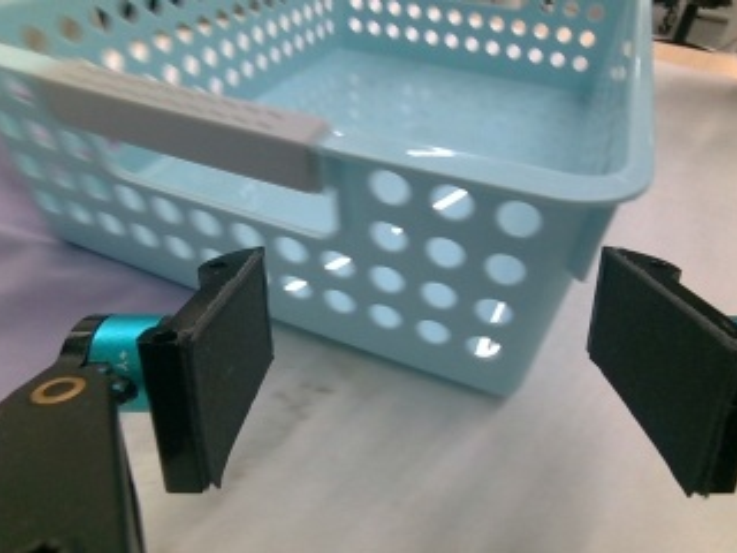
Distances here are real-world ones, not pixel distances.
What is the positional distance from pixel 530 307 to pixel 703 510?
0.075 metres

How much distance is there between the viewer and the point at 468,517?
0.134 meters

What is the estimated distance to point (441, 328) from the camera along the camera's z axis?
0.151 metres

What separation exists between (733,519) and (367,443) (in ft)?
0.337

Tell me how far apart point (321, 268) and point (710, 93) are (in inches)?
14.15

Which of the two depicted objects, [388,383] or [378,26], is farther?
[378,26]

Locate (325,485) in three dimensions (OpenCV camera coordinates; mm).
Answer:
(-12, 59, 141)

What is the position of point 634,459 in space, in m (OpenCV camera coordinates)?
(0.079, 0.054, 0.144)

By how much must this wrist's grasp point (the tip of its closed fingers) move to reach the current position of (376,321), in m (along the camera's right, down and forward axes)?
(-0.011, 0.007, 0.047)

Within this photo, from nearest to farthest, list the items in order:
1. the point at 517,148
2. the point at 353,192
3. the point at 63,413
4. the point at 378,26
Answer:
the point at 63,413 → the point at 353,192 → the point at 517,148 → the point at 378,26

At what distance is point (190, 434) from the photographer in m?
0.076

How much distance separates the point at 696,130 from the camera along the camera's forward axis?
0.310 meters

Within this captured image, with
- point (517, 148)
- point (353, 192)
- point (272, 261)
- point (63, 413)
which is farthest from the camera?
point (517, 148)

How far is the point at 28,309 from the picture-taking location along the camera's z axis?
0.195 meters

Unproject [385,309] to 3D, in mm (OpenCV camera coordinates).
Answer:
(6, 10, 155)

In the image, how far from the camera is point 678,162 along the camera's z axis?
27.9 centimetres

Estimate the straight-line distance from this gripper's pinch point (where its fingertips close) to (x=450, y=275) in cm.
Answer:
2.6

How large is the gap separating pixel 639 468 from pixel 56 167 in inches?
8.60

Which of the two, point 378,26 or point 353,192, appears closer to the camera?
point 353,192

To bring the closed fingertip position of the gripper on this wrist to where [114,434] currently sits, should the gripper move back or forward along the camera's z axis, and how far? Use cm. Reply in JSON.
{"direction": "back", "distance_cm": 5.3}

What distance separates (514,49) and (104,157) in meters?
0.279

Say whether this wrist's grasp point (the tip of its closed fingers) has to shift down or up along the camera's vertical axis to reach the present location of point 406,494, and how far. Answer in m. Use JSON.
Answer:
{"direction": "down", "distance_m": 0.053}

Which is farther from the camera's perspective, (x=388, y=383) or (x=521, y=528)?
(x=388, y=383)

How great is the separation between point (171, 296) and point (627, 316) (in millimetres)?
165

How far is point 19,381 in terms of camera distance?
0.170 meters

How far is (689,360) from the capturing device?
0.255 ft

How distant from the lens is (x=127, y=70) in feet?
0.786
